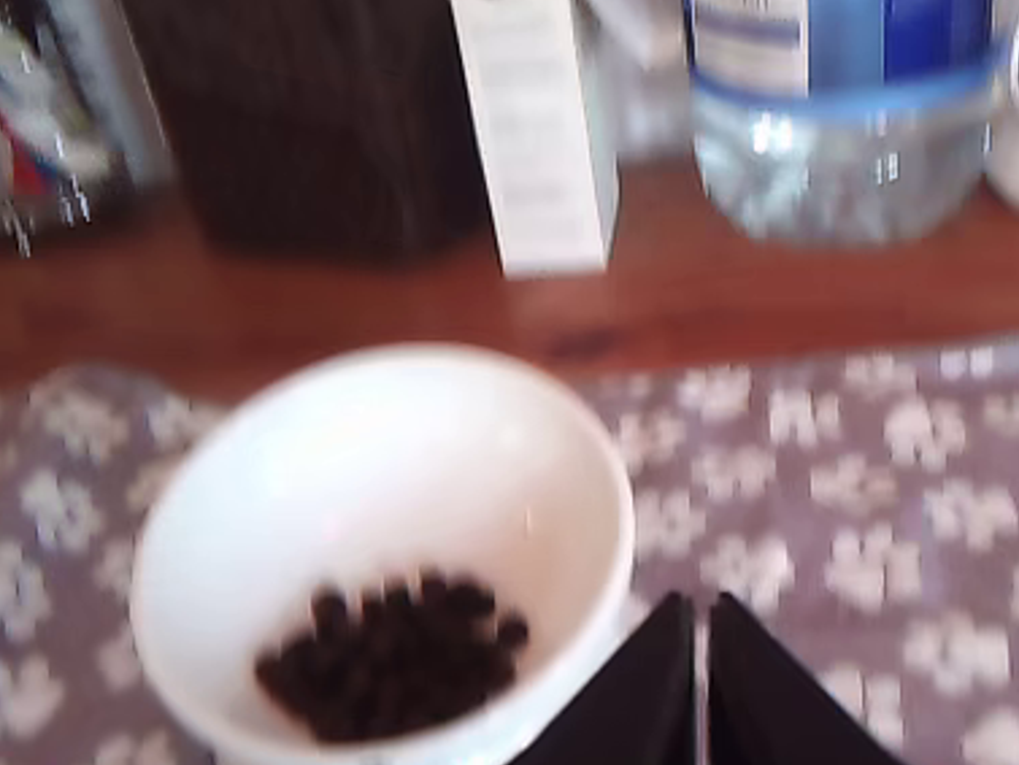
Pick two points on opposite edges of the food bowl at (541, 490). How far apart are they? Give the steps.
Physical size ≈ 12.9 cm
Edges: (187, 729), (593, 414)
Size in the image = √((593 − 187)² + (729 − 414)²) = 514 px
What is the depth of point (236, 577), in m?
0.336
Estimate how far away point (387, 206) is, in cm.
60.2
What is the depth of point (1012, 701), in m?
0.348
